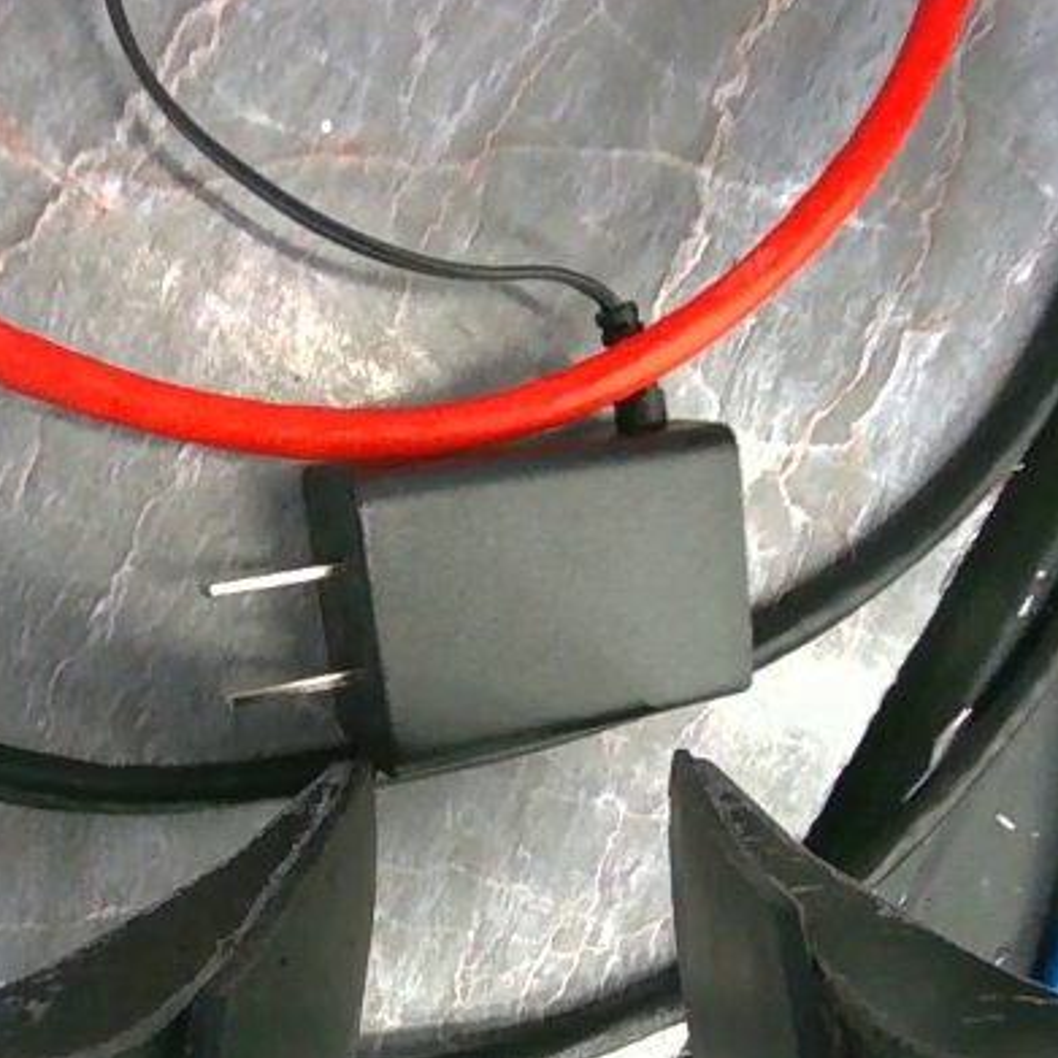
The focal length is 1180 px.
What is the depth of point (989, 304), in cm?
18.5
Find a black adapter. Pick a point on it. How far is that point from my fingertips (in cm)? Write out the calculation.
Where the fingertips would meet: at (522, 788), depth ≈ 14.9 cm
Black adapter: at (531, 564), depth ≈ 13.6 cm
Ahead = object depth − fingertip depth = 13.6 − 14.9 = -1.3 cm
Right of the fingertips ≈ 0.1 cm
Down from the fingertips ≈ -2.7 cm
Total distance = √(ahead² + right² + down²) = √((-1.3)² + 0.1² + (-2.7)²) = 3.0 cm
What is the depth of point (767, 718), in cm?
18.3
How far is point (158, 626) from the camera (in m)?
0.143
